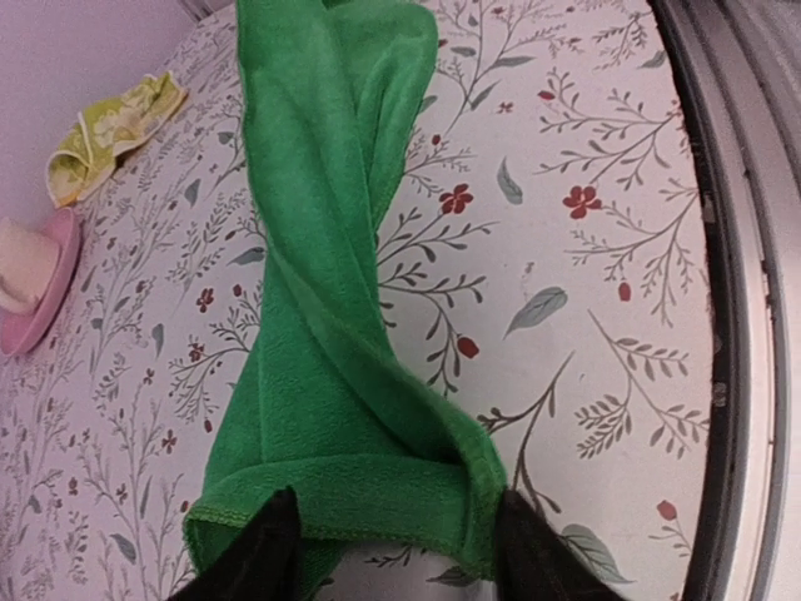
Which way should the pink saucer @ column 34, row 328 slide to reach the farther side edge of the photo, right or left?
right
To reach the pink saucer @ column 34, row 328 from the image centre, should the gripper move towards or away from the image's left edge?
towards
